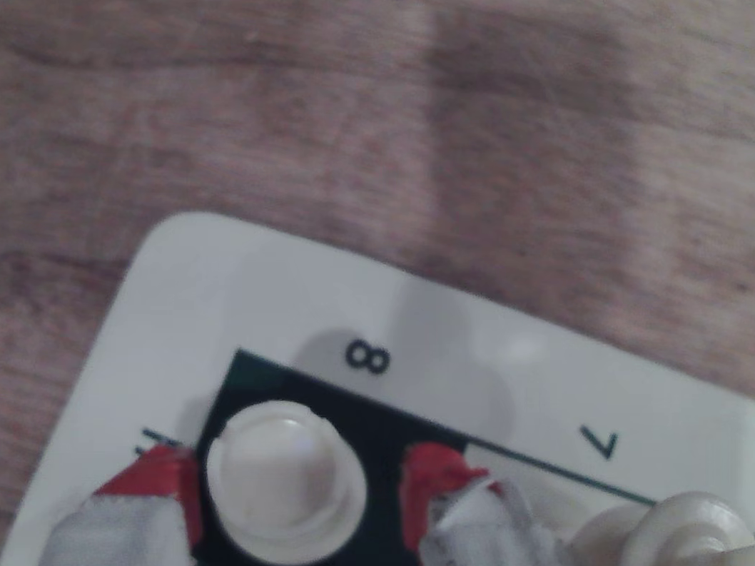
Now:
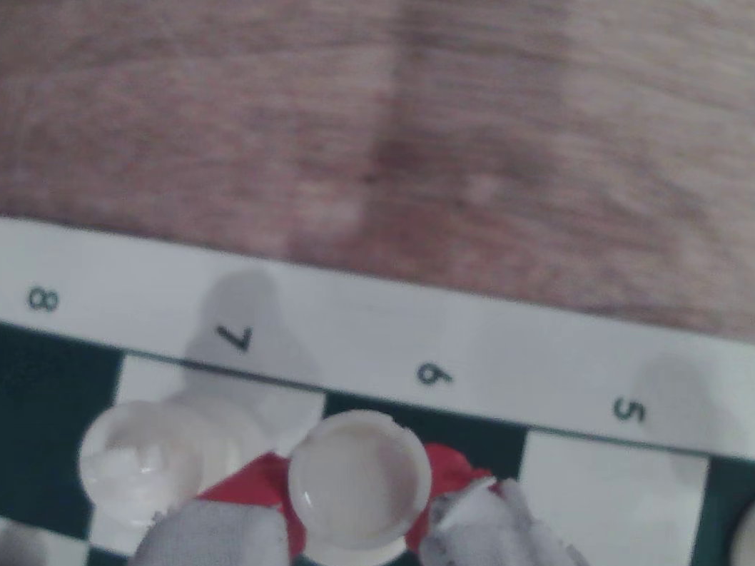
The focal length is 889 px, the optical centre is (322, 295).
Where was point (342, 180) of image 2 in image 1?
[718, 282]
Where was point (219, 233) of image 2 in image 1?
[590, 317]
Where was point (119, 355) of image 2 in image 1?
[459, 442]
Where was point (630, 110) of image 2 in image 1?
out of view
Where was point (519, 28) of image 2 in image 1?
out of view
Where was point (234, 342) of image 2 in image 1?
[598, 448]
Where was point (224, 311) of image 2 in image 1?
[590, 410]
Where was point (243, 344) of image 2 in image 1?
[607, 451]
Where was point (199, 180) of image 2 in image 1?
[571, 250]
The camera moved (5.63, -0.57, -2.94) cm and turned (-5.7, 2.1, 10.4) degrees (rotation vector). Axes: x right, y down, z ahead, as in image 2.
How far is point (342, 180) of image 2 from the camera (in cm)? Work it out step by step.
Match in image 1: (718, 282)
Lens distortion: too large to triangulate
Depth ≈ 16.8 cm
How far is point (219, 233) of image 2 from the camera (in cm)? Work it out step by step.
Match in image 1: (590, 317)
Lens distortion: too large to triangulate
Depth ≈ 16.7 cm
